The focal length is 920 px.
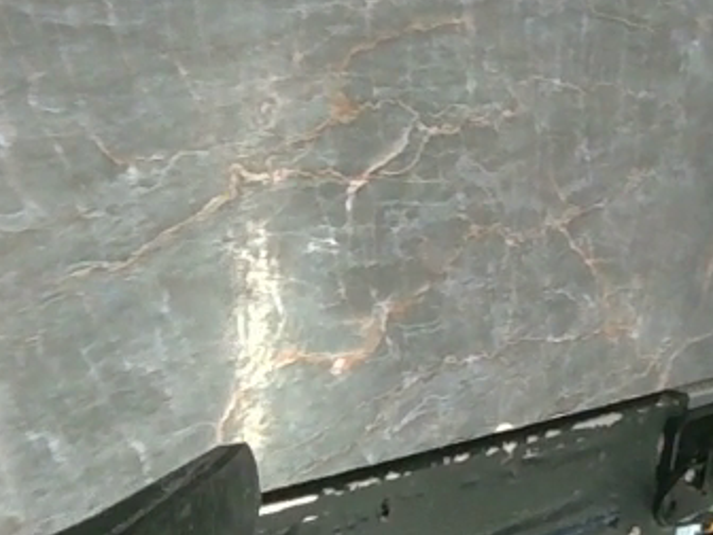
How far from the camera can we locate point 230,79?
0.969 feet

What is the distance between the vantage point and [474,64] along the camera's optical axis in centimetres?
36.3

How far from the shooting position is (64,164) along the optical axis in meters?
0.27

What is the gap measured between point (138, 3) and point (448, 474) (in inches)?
8.88

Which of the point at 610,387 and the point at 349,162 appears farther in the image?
the point at 610,387

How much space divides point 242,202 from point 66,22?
2.86 inches

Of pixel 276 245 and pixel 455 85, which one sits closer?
pixel 276 245

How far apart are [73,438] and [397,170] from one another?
14.5 centimetres

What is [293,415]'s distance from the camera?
33.5 cm

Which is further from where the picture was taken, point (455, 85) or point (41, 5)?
point (455, 85)

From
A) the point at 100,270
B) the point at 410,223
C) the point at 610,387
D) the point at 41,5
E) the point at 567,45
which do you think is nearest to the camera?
the point at 41,5

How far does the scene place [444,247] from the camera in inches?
14.57

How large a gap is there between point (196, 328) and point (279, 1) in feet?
0.34

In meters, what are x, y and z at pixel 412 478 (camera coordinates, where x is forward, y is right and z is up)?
(0.381, 0.024, -0.088)

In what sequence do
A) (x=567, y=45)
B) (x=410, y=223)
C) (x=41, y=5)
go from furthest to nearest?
(x=567, y=45), (x=410, y=223), (x=41, y=5)

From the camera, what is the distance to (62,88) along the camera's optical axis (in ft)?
0.87

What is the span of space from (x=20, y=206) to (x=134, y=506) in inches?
6.47

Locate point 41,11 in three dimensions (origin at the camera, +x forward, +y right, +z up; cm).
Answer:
(25.8, -7.8, 6.4)

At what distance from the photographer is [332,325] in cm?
33.9

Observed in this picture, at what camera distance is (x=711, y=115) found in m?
0.49

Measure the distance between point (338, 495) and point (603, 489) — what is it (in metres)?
0.20

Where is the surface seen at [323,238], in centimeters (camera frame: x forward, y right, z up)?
(33.0, -1.0, 1.0)

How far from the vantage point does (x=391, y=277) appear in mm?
354
